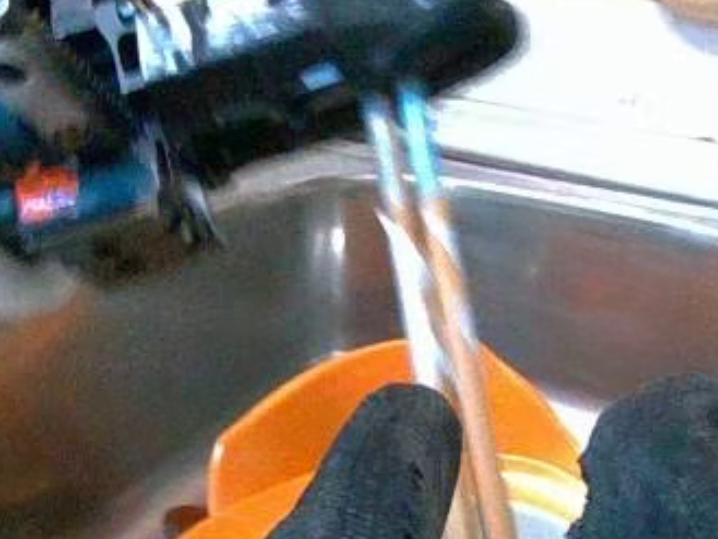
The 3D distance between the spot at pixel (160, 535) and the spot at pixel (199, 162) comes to 33 cm.
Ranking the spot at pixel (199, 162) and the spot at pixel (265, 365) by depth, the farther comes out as the spot at pixel (265, 365).
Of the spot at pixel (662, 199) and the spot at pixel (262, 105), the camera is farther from the spot at pixel (662, 199).
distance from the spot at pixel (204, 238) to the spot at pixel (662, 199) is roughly 39 cm
